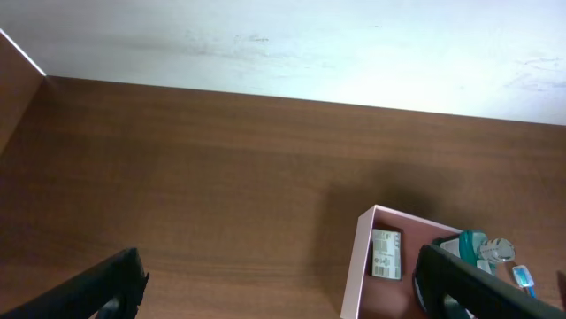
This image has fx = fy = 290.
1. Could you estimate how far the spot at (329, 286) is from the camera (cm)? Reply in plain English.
Roughly 53.0cm.
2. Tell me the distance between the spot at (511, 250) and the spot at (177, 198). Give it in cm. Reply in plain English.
About 57.1cm, straight-line.
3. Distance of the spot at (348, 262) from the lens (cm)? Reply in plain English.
Approximately 55.0cm.
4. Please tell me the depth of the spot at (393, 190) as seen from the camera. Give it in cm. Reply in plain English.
I'd estimate 62.1cm.
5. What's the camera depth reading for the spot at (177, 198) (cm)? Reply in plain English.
About 58.4cm from the camera.
